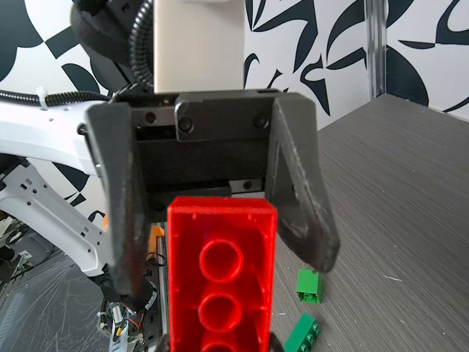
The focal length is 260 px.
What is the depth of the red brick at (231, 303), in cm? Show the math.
Real size: about 3.2 cm
Edges: (169, 302), (271, 304)
Size in pixels = sqrt((271 - 169)^2 + (304 - 302)^2) = 102 px
Distance from the camera = focal length * real size / size in pixels = 260 * 3.2 / 102 = 8.2 cm
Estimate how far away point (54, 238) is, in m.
0.414
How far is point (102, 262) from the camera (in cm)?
45.0
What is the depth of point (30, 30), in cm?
53.8
